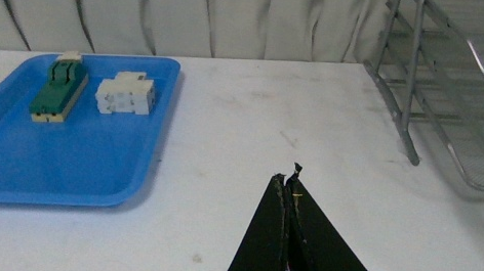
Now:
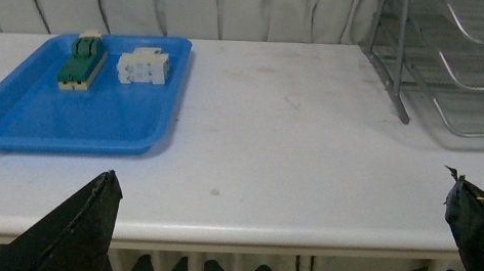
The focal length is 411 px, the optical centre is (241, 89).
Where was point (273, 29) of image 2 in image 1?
[270, 47]
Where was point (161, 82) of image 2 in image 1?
[145, 112]
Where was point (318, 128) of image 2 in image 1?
[317, 171]
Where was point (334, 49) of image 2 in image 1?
[337, 69]
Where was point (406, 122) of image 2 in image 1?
[416, 163]
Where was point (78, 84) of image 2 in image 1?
[53, 116]
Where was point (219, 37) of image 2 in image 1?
[212, 55]
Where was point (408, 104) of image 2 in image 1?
[418, 140]
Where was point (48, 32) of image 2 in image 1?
[28, 48]
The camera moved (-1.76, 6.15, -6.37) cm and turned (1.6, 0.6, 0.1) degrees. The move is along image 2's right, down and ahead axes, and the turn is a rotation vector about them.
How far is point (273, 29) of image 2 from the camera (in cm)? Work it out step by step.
Same point in image 1: (270, 47)
Lens distortion: small
Corrected for the turn = (270, 47) rotated by (-1.6, -0.6, -0.1) degrees = (266, 59)
Parallax in y = 59 - 29 = 30 px
Pixels from centre = 59 - 89 = -30 px
Depth = (focal length * move down - pixels from centre * move ahead) / parallax = (411 * 6.15 - (-30) * (-6.37)) / 30 = (2527.65 - 191.1) / 30 = 2336.55 / 30 = 77.9 cm
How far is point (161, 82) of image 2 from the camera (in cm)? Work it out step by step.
Same point in image 1: (145, 112)
Lens distortion: small
Corrected for the turn = (145, 112) rotated by (-1.6, -0.6, -0.1) degrees = (140, 124)
Parallax in y = 124 - 82 = 42 px
Pixels from centre = 124 - 89 = 35 px
Depth = (focal length * move down - pixels from centre * move ahead) / parallax = (411 * 6.15 - 35 * (-6.37)) / 42 = (2527.65 - (-222.95)) / 42 = 2750.6 / 42 = 65.5 cm
